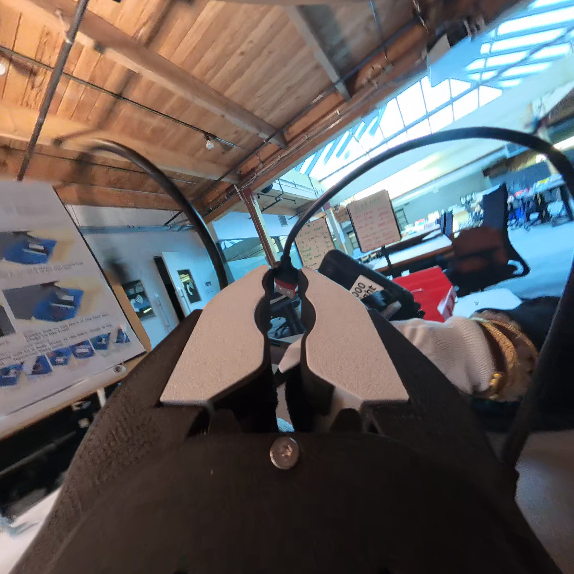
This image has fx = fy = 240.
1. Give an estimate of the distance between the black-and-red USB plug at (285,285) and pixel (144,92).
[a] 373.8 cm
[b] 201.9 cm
a
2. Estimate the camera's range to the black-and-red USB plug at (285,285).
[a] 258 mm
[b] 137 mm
b
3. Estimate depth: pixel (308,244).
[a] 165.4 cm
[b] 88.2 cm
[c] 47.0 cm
a
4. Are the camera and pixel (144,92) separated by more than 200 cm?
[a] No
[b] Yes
b
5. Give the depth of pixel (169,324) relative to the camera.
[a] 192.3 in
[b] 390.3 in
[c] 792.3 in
a
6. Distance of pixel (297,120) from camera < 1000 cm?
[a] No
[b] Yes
b
